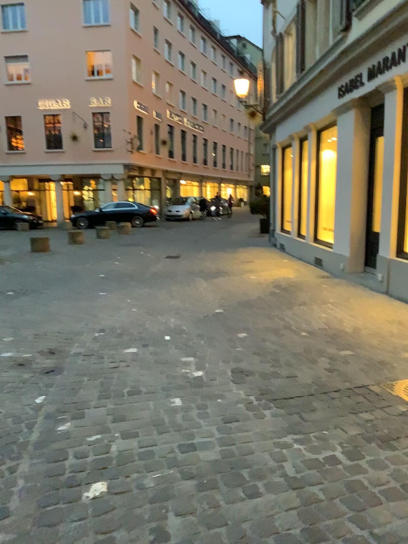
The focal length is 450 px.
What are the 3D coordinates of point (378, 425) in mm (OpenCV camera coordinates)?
(982, 891, 2520)

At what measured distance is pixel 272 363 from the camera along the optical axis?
3549 mm

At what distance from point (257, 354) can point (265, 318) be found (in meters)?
1.09

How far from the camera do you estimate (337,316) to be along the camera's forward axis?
475 centimetres

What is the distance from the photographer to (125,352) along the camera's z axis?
390cm

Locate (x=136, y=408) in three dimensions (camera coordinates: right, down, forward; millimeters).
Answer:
(-424, 898, 2844)

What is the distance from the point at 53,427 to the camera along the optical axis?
263 centimetres

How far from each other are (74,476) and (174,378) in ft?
4.11

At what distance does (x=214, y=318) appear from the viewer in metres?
4.93

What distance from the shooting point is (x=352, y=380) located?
124 inches

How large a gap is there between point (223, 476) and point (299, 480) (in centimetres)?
35

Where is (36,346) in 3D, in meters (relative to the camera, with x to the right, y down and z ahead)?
(-1.53, 0.73, 4.11)

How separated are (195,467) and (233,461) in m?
0.19

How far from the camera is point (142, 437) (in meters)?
2.48

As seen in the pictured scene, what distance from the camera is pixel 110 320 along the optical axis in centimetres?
491

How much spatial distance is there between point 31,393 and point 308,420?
6.10 feet

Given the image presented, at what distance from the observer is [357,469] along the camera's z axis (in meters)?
2.12
